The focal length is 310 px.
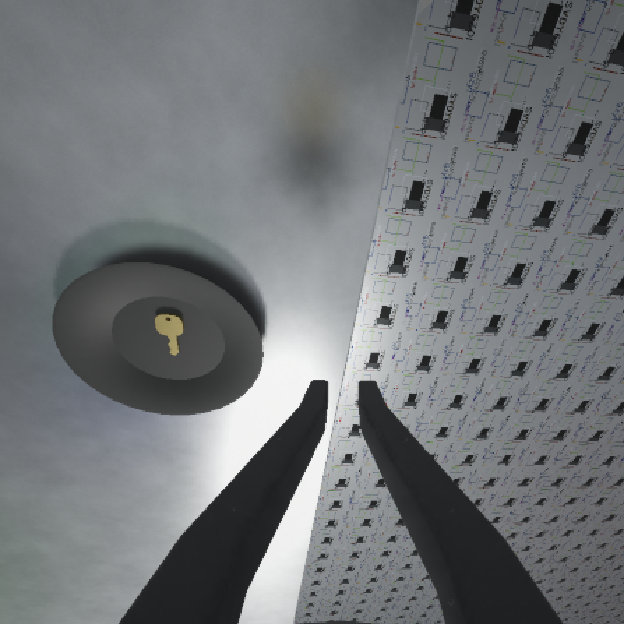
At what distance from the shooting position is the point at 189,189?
21.3 cm

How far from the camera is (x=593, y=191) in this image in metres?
0.788

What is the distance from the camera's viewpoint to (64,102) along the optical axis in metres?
0.188

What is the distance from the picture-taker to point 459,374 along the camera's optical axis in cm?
119.8

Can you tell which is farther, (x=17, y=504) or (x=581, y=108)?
(x=581, y=108)

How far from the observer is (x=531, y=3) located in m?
0.572

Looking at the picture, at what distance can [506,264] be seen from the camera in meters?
0.924

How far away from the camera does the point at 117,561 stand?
52.2 cm

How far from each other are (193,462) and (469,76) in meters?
0.932

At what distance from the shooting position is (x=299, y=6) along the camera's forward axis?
6.15 inches

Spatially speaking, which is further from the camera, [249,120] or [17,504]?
[17,504]

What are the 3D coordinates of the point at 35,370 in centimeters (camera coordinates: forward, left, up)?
(30.7, 24.0, -4.8)

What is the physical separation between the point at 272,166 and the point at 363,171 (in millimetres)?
62

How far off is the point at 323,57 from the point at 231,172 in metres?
0.089

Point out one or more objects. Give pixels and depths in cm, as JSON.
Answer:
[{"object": "plate", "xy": [141, 356], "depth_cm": 29.2}, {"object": "key", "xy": [171, 328], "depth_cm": 27.0}]

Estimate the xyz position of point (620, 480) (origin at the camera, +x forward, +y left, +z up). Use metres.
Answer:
(1.672, -1.790, -0.963)

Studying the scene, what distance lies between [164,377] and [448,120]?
82.8cm
